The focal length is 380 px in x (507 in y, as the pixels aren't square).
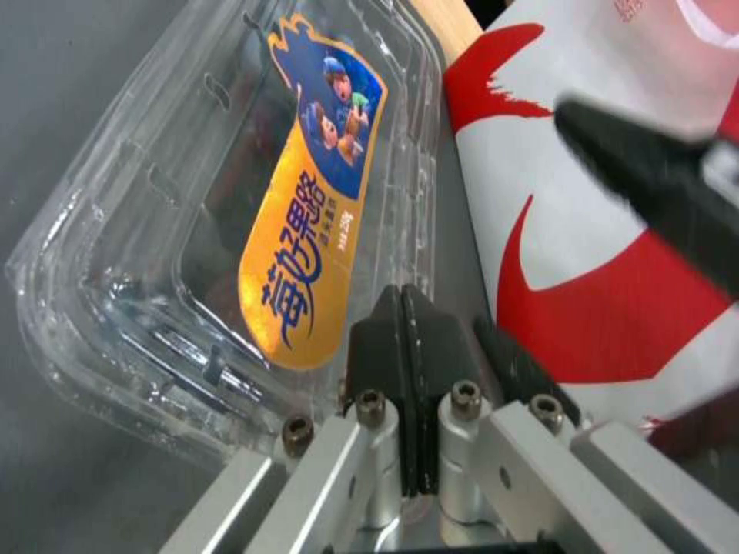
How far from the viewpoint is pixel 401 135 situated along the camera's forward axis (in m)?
0.254

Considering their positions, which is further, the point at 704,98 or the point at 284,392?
the point at 704,98

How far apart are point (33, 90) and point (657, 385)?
0.263 meters

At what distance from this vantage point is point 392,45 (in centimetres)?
29.2

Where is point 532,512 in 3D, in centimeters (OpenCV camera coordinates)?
(3.2, 3.3, 7.2)

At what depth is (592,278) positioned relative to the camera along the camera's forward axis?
215 millimetres

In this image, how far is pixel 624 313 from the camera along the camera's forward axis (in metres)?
0.199

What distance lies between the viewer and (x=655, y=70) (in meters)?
0.207

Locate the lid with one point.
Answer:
(255, 191)

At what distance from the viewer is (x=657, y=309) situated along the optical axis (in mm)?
189

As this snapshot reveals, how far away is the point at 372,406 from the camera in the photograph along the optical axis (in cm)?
9.0

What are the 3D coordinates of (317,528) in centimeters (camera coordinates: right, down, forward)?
(-0.9, 3.3, 6.8)

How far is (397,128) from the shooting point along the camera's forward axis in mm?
253

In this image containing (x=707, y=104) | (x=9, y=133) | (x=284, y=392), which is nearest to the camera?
(x=9, y=133)

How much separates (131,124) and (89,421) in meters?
0.070

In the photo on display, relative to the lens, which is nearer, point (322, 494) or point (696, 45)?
point (322, 494)

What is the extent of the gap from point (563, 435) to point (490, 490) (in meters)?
0.020

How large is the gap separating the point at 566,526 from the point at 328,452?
4.6 cm
